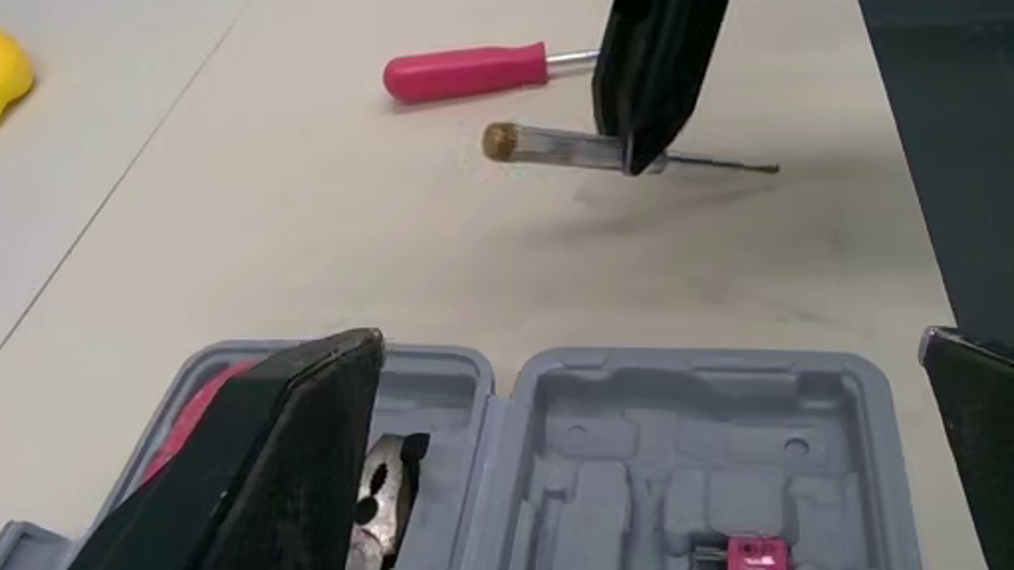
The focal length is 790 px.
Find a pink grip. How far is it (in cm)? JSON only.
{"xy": [415, 78], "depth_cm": 39.6}
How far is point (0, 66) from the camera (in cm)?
46.5
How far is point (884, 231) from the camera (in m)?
0.305
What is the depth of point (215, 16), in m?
0.508
